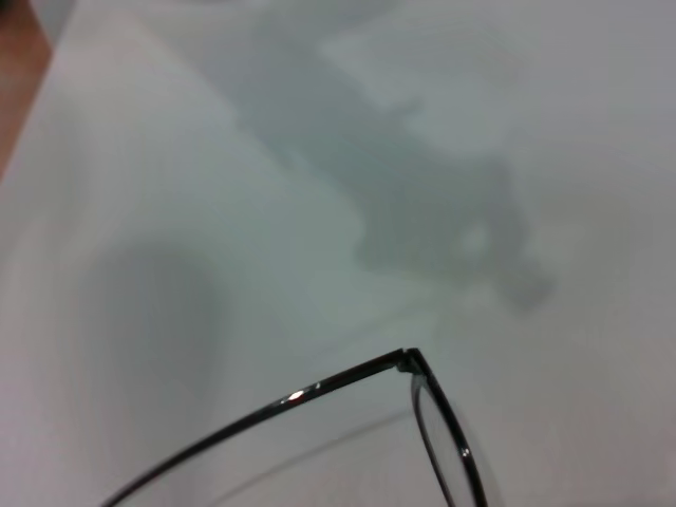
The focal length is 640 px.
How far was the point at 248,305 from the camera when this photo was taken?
29.7 cm

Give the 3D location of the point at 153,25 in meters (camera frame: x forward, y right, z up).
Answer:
(0.393, -0.116, 0.140)

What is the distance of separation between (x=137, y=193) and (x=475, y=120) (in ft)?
0.631

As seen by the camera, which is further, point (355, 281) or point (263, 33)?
point (263, 33)

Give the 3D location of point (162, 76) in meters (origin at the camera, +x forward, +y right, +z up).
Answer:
(0.370, -0.105, 0.103)

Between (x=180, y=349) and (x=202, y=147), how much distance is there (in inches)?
4.60

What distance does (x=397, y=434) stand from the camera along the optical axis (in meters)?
0.273

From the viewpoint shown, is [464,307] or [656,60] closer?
[464,307]

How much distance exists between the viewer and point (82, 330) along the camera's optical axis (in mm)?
284

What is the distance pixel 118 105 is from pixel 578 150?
0.846ft

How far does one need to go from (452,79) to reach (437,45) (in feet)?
0.098

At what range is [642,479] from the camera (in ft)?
0.880

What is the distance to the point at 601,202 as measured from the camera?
1.134 feet

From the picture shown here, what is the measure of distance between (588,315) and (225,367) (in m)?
0.173

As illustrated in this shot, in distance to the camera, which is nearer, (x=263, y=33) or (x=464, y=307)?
(x=464, y=307)

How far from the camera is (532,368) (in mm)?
292

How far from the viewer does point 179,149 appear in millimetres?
342

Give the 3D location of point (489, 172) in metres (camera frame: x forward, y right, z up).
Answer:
(0.352, 0.080, 0.045)

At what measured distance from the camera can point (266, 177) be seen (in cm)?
33.6

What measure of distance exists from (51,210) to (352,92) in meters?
0.177

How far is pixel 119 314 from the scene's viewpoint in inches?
11.37
